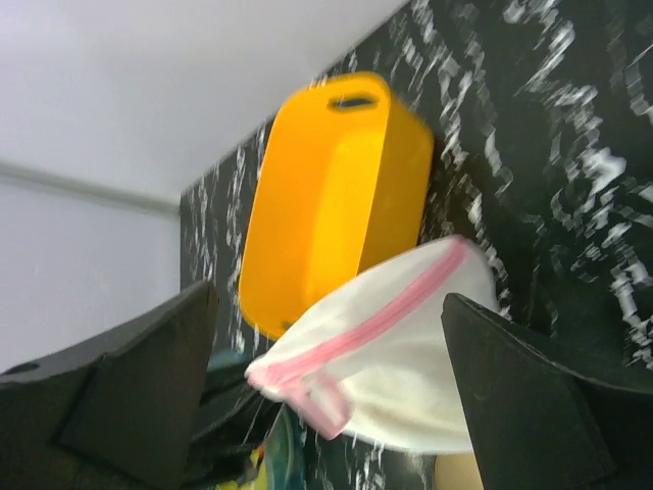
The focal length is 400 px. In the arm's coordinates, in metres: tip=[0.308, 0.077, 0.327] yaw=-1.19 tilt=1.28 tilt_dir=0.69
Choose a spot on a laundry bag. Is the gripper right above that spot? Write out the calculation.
Laundry bag: at (361, 366)
Where the gripper would land: (575, 334)
Offset right in the image ≈ -0.050 m
Offset up in the image ≈ -0.024 m
Image right, in the arm's axes = (cos(yaw), sin(yaw)) = (cos(-1.19), sin(-1.19)) = (0.372, -0.928)
Image up, in the arm's axes = (-sin(yaw), cos(yaw)) = (0.928, 0.372)
Move = offset right × image right + offset up × image up = -0.050 × (0.372, -0.928) + (-0.024) × (0.928, 0.372) = (-0.041, 0.037) m
Goal = tip + move = (0.308, 0.077) + (-0.041, 0.037) = (0.267, 0.114) m
Distance to move = √((-0.041)² + 0.037²) = 0.055 m
Lined up (within 0.02 m)? 0.055 ≥ 0.02, so no
